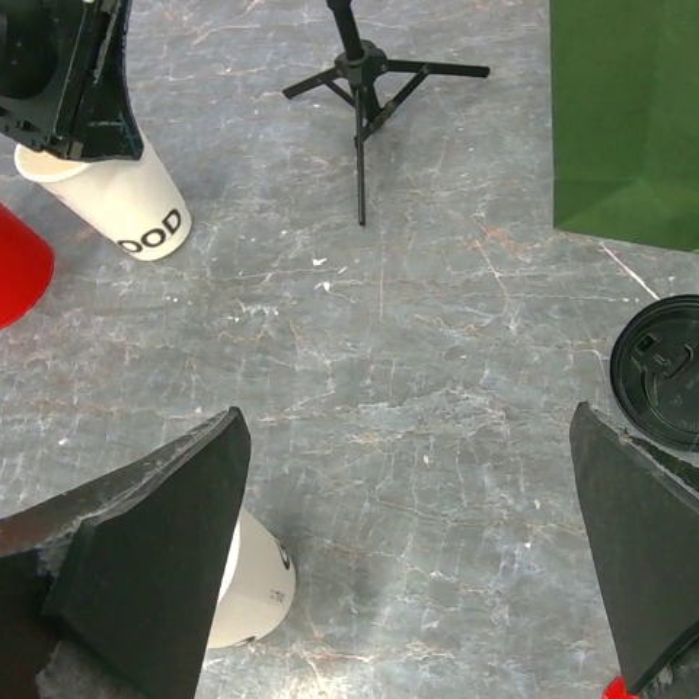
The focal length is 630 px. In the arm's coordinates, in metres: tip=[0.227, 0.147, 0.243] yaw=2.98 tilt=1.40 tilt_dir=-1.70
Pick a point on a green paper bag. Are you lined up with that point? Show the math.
Green paper bag: at (660, 61)
Where the gripper would land, going straight down: (493, 585)
Offset right in the image: about 0.113 m
Offset up in the image: about 0.230 m
Image right, in the arm's axes = (cos(yaw), sin(yaw)) = (cos(2.98), sin(2.98)) = (-0.987, 0.161)
Image up, in the arm's axes = (-sin(yaw), cos(yaw)) = (-0.161, -0.987)
Move = offset right * image right + offset up * image up = 0.113 * (-0.987, 0.161) + 0.230 * (-0.161, -0.987) = (-0.149, -0.209) m
Target = tip + move = (0.227, 0.147) + (-0.149, -0.209) = (0.078, -0.062) m
Length of the move = sqrt((-0.149)^2 + (-0.209)^2) = 0.257 m
Lined up (within 0.02 m)? 0.257 >= 0.02, so no
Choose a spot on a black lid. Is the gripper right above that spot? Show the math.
Black lid: at (693, 356)
Where the gripper would land, going straight down: (493, 585)
Offset right in the image: about 0.128 m
Offset up in the image: about 0.122 m
Image right, in the arm's axes = (cos(yaw), sin(yaw)) = (cos(2.98), sin(2.98)) = (-0.987, 0.161)
Image up, in the arm's axes = (-sin(yaw), cos(yaw)) = (-0.161, -0.987)
Move = offset right * image right + offset up * image up = 0.128 * (-0.987, 0.161) + 0.122 * (-0.161, -0.987) = (-0.146, -0.100) m
Target = tip + move = (0.227, 0.147) + (-0.146, -0.100) = (0.081, 0.047) m
Length of the move = sqrt((-0.146)^2 + (-0.100)^2) = 0.177 m
Lined up (within 0.02 m)? 0.177 >= 0.02, so no
